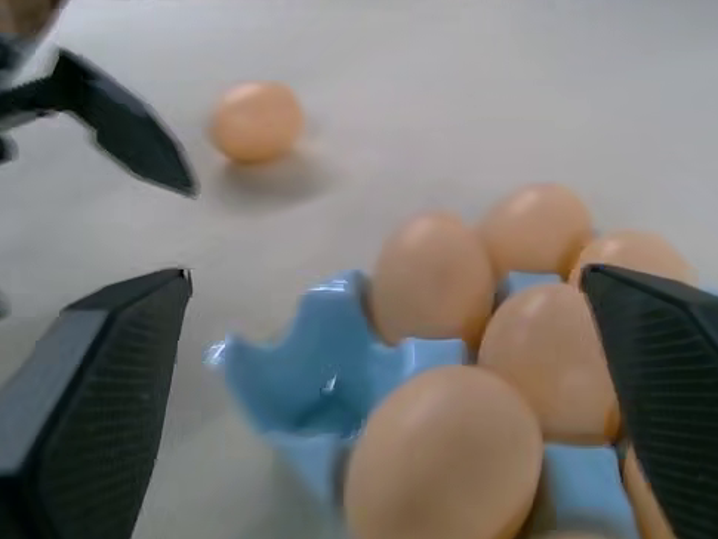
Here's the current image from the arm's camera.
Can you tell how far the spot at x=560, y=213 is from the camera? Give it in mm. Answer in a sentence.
The spot at x=560, y=213 has a depth from the camera of 212 mm.

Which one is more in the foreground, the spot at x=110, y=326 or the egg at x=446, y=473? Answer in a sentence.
Of the egg at x=446, y=473 and the spot at x=110, y=326, the one nearer the lens is the spot at x=110, y=326.

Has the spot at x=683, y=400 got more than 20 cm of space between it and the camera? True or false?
false

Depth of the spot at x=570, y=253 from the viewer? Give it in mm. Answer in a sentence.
From where the picture was taken, the spot at x=570, y=253 is about 214 mm away.

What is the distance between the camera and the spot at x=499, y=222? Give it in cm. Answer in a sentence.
From where the picture was taken, the spot at x=499, y=222 is about 22.1 cm away.

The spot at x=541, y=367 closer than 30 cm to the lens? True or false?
true

